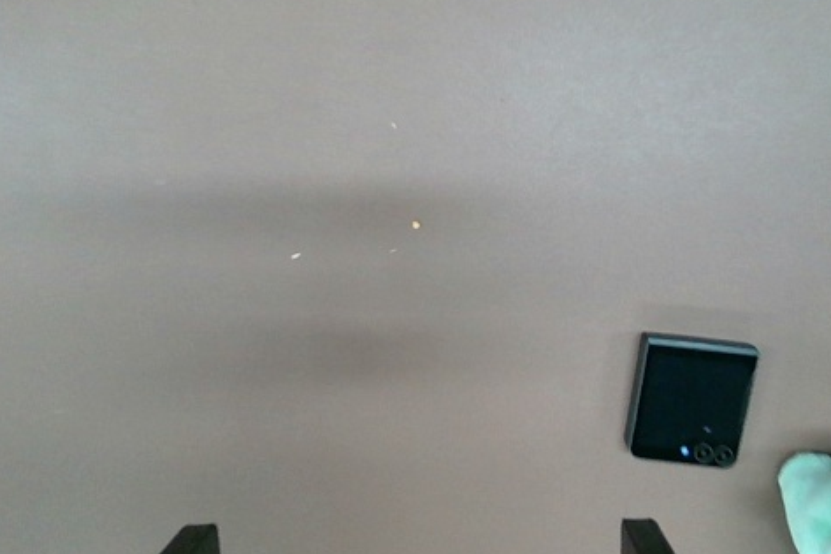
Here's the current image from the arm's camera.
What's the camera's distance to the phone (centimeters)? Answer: ~43.6 cm
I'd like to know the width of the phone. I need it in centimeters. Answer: ~7.4 cm
